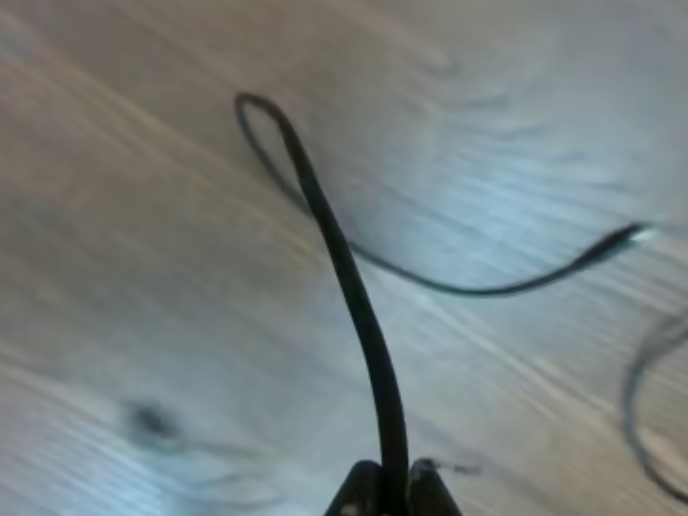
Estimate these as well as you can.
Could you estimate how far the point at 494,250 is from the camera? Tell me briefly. The depth of the point at 494,250 is 14.5 in.
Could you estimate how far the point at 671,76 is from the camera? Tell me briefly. The depth of the point at 671,76 is 14.0 in.
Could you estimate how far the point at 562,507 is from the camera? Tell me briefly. The depth of the point at 562,507 is 15.4 in.
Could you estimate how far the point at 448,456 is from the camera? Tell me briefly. The depth of the point at 448,456 is 15.2 in.
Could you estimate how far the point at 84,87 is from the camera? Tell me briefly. The depth of the point at 84,87 is 14.1 in.
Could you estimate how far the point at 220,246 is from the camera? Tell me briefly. The depth of the point at 220,246 is 14.6 in.
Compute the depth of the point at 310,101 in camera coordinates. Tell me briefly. Relative to the camera, the point at 310,101 sits at a depth of 14.1 in.
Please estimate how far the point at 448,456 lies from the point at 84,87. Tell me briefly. From the point at 448,456 to the point at 84,87 it is 12.1 in.
